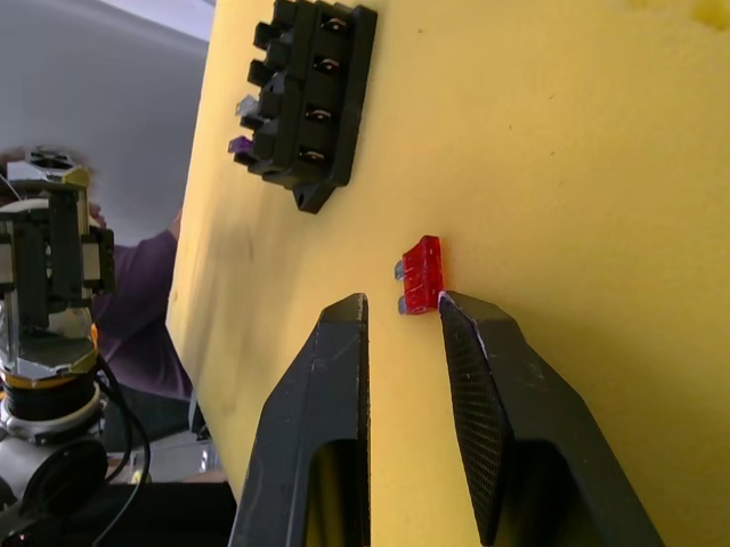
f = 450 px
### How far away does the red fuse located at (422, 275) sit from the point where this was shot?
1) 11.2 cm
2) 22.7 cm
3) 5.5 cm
1

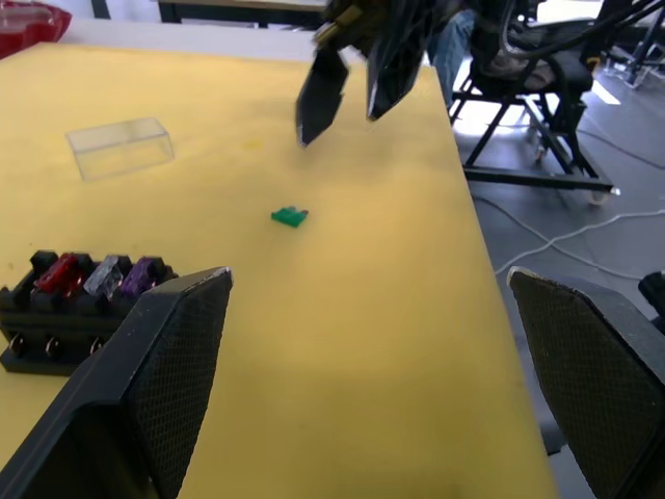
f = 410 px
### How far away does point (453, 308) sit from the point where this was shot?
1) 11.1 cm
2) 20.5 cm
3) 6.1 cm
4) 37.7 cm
2

